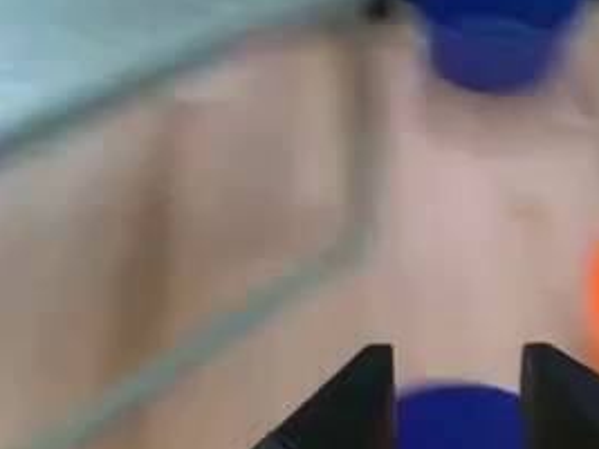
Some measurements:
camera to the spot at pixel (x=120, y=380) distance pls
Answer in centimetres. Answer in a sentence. The spot at pixel (x=120, y=380) lies at roughly 34.5 centimetres from the camera.
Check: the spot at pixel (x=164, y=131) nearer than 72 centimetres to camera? yes
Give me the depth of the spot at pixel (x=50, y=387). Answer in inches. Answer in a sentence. Measured from the camera, the spot at pixel (x=50, y=387) is 13.7 inches away.
